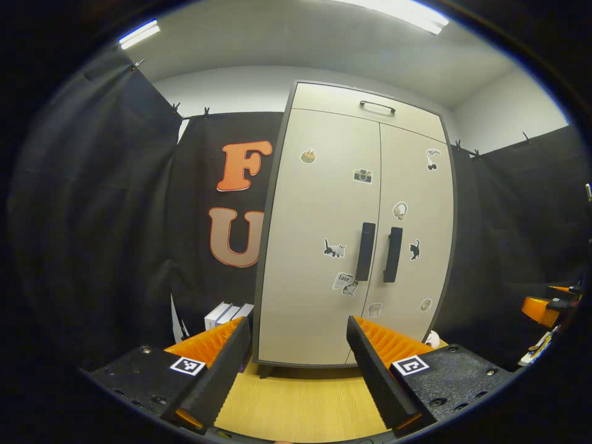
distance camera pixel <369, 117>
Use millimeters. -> about 473 mm
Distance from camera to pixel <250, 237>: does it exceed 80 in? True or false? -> false
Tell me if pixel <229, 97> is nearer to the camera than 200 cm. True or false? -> true
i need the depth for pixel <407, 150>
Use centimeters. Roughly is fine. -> about 47 cm
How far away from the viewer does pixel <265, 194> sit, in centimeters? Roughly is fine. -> about 95 cm
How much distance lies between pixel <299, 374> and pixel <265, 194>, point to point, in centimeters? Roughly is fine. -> about 89 cm
